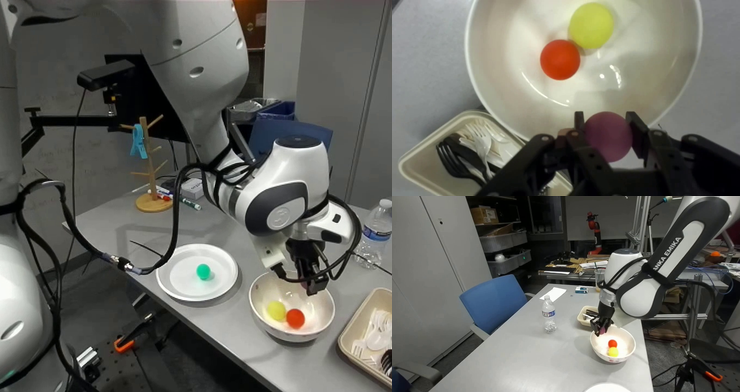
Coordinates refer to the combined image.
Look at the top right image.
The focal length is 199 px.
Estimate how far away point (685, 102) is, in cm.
26.4
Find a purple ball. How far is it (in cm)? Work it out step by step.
Position in the image: (608, 137)
Edge pixels: (591, 116), (628, 152)
Apparent size = sqrt((628 - 591)**2 + (152 - 116)**2) = 52 px
Actual size ~ 3.7 cm
Depth = focal length * actual size / apparent size = 199 * 3.7 / 52 = 14.2 cm
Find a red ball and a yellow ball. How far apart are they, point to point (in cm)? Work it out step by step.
Red ball: at (560, 59), depth ~ 18.6 cm
Yellow ball: at (591, 25), depth ~ 17.1 cm
Offset in the image plane ~ 3.8 cm
Depth offset = 18.6 - 17.1 = 1.5 cm
Straight-line distance = sqrt(offset in the image plane**2 + depth offset**2) = sqrt(3.8**2 + 1.5**2) = 4.1 cm
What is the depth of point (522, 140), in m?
0.235
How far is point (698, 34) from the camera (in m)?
0.160
